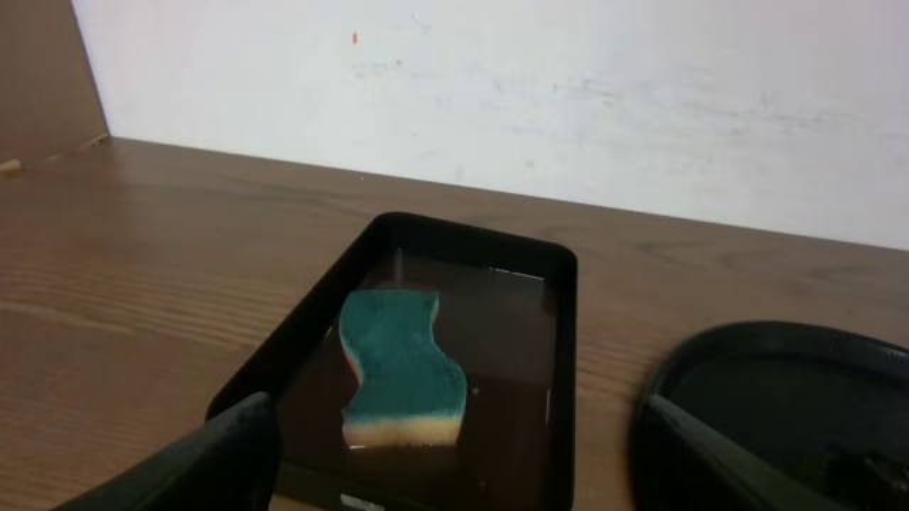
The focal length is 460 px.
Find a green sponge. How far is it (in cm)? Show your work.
Position in the image: (405, 409)
Endpoints: (354, 369), (459, 366)
Span in pixels = sqrt((459 - 354)^2 + (369 - 366)^2) = 105 px
Actual span ≈ 6.5 cm
Depth = focal length * actual span / span in pixels = 460 * 6.5 / 105 = 28.5 cm
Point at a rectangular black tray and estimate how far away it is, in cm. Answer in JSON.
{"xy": [503, 276], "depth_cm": 43.9}
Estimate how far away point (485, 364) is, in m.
0.337
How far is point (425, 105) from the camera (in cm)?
56.1
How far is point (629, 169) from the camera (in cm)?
57.5
